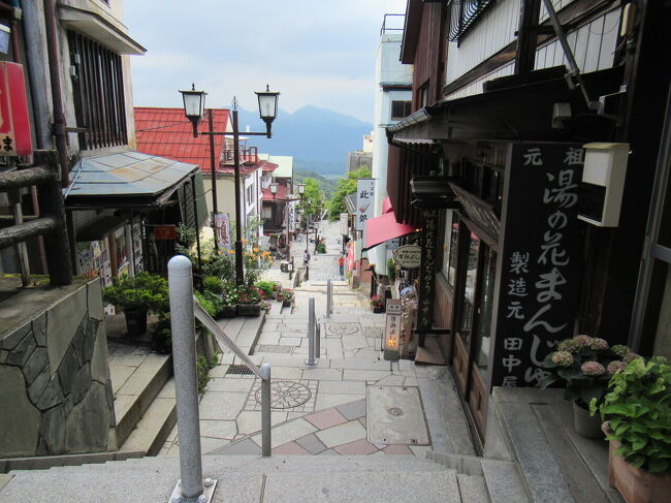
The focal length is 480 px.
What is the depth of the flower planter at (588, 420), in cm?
347.3
